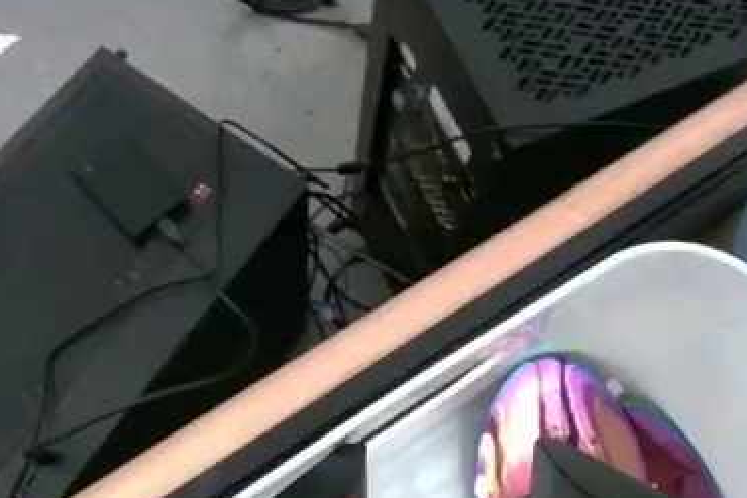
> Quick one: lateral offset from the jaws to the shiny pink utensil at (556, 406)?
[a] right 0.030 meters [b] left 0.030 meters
a
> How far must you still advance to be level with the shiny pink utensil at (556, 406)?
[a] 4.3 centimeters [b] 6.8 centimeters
a
